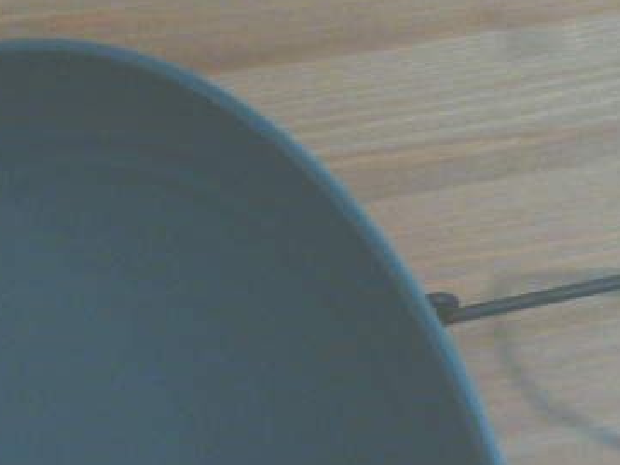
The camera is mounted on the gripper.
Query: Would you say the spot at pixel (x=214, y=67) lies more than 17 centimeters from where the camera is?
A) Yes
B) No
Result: A
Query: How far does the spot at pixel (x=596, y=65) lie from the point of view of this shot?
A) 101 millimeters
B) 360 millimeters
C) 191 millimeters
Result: B
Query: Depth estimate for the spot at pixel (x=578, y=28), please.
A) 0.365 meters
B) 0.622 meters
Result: A
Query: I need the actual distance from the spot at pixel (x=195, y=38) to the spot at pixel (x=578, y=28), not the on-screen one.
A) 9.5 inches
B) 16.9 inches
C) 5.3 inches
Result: C
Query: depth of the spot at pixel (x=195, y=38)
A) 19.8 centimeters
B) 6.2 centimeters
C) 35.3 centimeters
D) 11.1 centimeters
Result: C
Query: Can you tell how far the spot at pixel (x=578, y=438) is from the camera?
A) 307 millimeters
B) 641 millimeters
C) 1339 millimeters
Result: A
